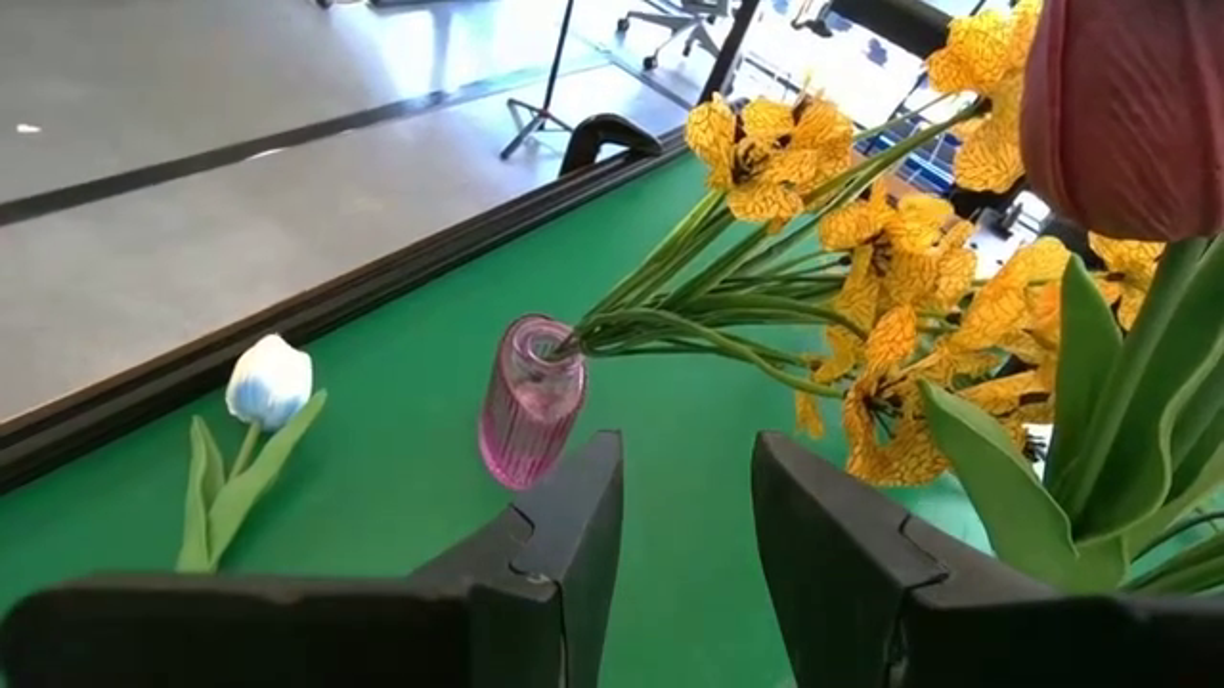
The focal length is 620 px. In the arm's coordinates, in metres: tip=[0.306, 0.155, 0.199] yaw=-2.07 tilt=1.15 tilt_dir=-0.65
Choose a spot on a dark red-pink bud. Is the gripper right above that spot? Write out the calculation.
Dark red-pink bud: pixel (1123, 75)
Going straight down, the gripper lands: below the image
Offset right in the image ≈ 0.043 m
Offset up in the image ≈ 0.027 m
Image right, in the arm's axes = (cos(yaw), sin(yaw)) = (cos(-2.07), sin(-2.07)) = (-0.479, -0.878)
Image up, in the arm's axes = (-sin(yaw), cos(yaw)) = (0.878, -0.479)
Move = offset right · image right + offset up · image up = 0.043 · (-0.479, -0.878) + 0.027 · (0.878, -0.479) = (0.003, -0.051) m
Target = tip + move = (0.306, 0.155) + (0.003, -0.051) = (0.309, 0.104) m
Length of the move = √(0.003² + (-0.051)²) = 0.051 m
Lined up (within 0.02 m)? 0.051 ≥ 0.02, so no
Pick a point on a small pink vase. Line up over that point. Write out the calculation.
Small pink vase: pixel (538, 385)
Going straight down, the gripper lands: below the image
Offset right in the image ≈ -0.006 m
Offset up in the image ≈ 0.131 m
Image right, in the arm's axes = (cos(yaw), sin(yaw)) = (cos(-2.07), sin(-2.07)) = (-0.479, -0.878)
Image up, in the arm's axes = (-sin(yaw), cos(yaw)) = (0.878, -0.479)
Move = offset right · image right + offset up · image up = -0.006 · (-0.479, -0.878) + 0.131 · (0.878, -0.479) = (0.118, -0.057) m
Target = tip + move = (0.306, 0.155) + (0.118, -0.057) = (0.424, 0.098) m
Length of the move = √(0.118² + (-0.057)²) = 0.131 m
Lined up before the move (within 0.02 m)? 0.131 ≥ 0.02, so no
